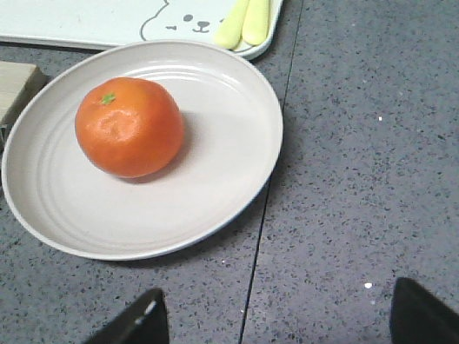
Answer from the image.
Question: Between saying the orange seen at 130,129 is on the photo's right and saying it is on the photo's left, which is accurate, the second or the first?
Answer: The second.

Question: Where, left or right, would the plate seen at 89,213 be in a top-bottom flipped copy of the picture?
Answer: Left.

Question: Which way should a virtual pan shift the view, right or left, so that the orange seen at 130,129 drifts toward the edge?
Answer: Right.

